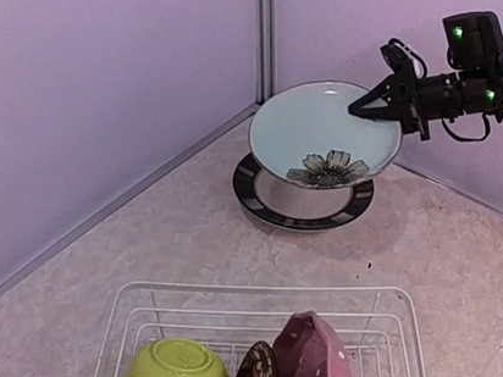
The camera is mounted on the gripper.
Side to side, the width of the round black-rimmed cream ceramic plate at (308, 140) is about 198mm.
From the viewpoint of this photo, the black plate at (357, 206) is 621mm away.
